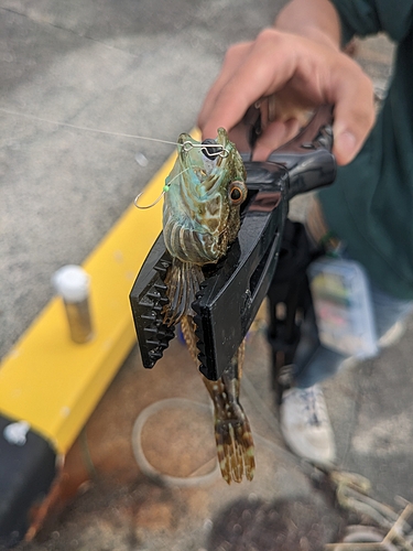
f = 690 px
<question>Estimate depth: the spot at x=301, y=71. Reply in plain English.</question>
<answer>Roughly 0.77 m from the viewpoint.</answer>
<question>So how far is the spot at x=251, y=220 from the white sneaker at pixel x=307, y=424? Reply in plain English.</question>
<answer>Approximately 0.72 m.</answer>
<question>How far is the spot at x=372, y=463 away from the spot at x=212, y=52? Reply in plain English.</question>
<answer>Around 0.98 m.</answer>
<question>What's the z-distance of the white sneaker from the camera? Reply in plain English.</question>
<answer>Somewhere near 1.23 m.</answer>
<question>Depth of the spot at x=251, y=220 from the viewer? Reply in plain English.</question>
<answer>Close to 0.60 m.</answer>
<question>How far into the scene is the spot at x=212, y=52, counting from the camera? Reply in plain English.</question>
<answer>Maybe 1.61 m.</answer>
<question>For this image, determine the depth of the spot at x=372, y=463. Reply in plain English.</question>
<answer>Looks like 1.27 m.</answer>
